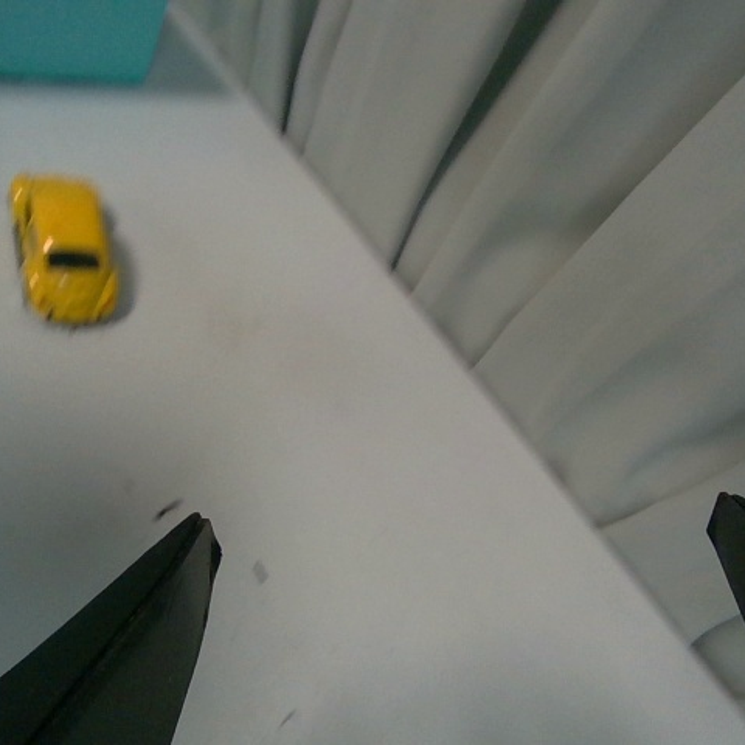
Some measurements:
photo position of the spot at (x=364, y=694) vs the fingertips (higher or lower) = lower
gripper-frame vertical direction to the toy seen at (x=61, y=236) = down
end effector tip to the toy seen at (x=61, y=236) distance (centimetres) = 30.8
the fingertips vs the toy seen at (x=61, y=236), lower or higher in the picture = lower
